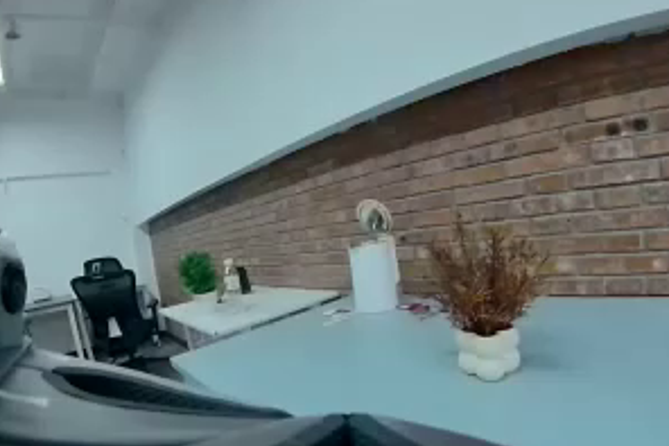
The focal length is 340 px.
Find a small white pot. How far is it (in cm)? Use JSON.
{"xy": [493, 356], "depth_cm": 50.7}
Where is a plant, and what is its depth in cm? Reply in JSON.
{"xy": [489, 277], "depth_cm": 49.6}
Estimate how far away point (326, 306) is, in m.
1.236
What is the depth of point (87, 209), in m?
3.194
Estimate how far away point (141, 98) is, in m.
2.868
